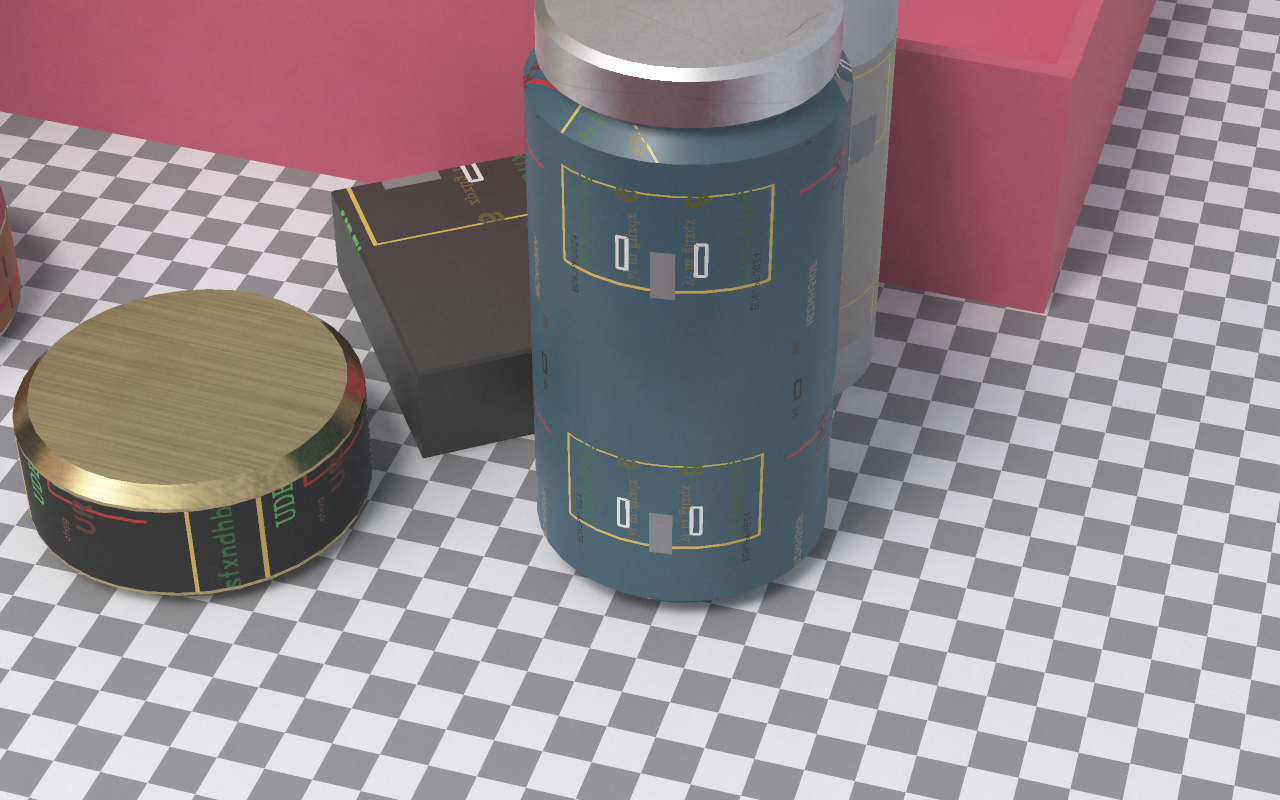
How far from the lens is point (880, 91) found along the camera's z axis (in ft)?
2.01

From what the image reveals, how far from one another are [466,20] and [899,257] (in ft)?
0.45

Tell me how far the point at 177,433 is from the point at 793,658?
154 millimetres

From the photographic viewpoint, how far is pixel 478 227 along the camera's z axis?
0.67 meters

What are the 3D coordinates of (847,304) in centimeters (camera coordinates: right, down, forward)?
(5.3, -2.5, 64.5)

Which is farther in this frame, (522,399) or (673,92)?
(522,399)

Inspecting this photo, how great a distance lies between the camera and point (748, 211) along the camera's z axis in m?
0.53

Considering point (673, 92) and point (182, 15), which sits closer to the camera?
point (673, 92)

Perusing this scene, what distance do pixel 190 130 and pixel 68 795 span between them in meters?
0.26

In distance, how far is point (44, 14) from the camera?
743 mm

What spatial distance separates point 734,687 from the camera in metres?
0.58

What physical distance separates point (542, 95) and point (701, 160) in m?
0.04

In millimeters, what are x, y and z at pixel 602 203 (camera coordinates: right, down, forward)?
(-8, -41, 527)

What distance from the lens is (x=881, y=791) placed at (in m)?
0.55

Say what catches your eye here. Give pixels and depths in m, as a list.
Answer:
- can (194, 442): 0.592 m

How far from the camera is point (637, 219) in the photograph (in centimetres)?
52.6

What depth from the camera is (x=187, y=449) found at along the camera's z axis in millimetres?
590

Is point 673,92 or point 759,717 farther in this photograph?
point 759,717
